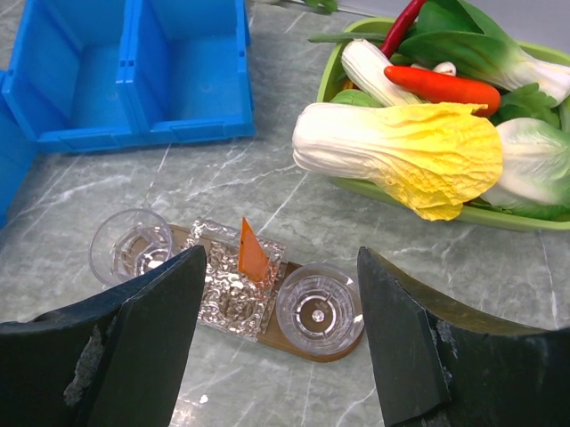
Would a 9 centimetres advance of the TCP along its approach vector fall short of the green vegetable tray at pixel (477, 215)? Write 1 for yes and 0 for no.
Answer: 1
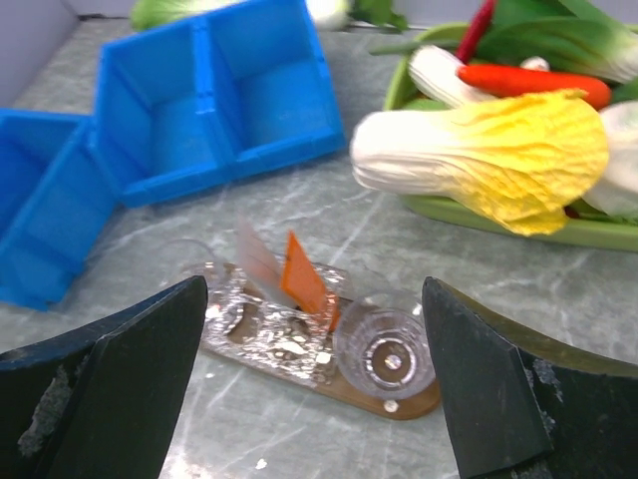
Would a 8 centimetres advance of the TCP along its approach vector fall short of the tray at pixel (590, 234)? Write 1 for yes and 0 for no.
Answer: 1
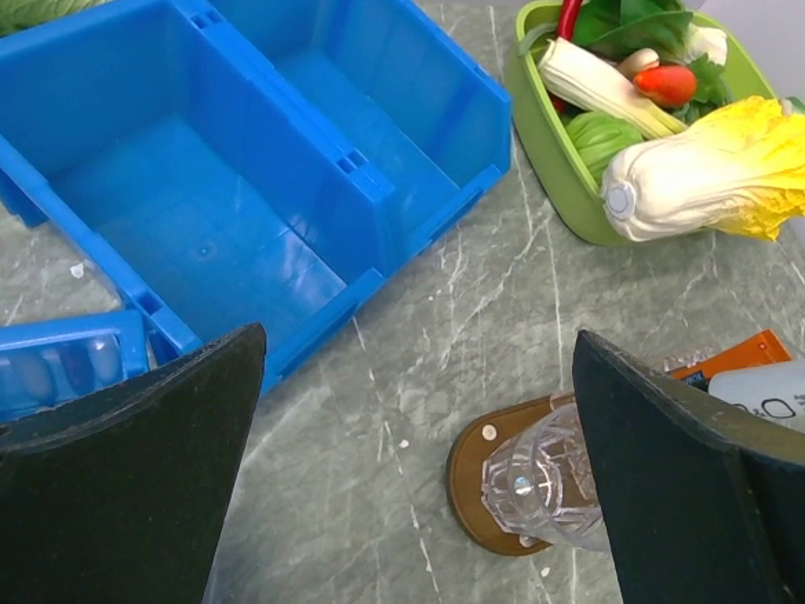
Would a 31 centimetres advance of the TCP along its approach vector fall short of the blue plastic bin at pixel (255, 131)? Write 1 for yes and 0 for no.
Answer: 0
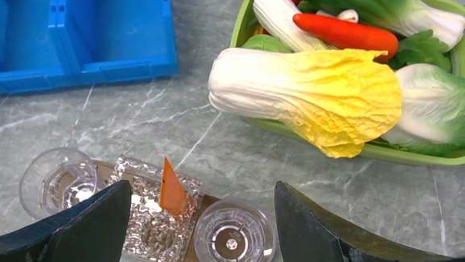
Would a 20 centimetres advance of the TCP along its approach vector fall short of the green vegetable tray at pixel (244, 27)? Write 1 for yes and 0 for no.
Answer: 1
